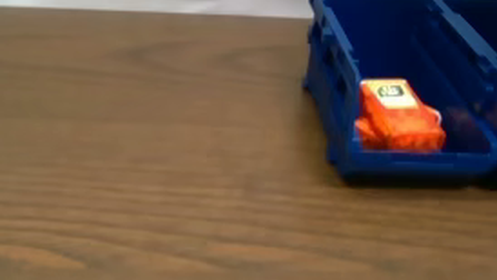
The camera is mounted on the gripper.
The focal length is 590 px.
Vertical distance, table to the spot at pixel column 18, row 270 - 0 millimetres.
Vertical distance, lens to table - 248 millimetres.
